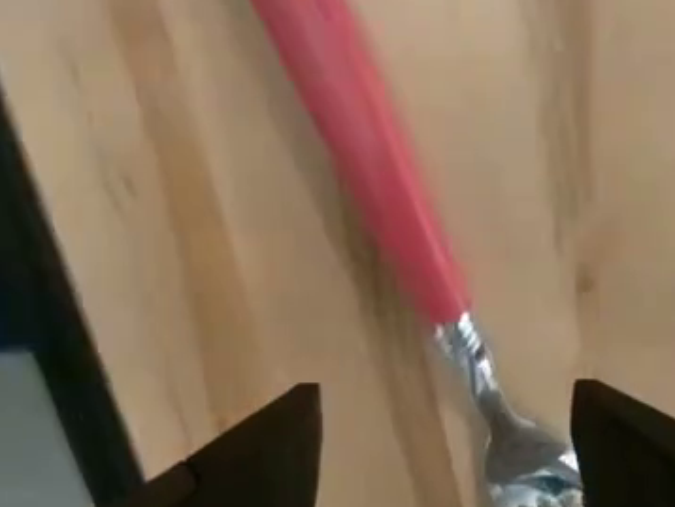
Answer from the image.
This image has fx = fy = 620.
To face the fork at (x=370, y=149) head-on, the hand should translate 0.6 in left and 1.6 in up.
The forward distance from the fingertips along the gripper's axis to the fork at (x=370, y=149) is 1.4 in.
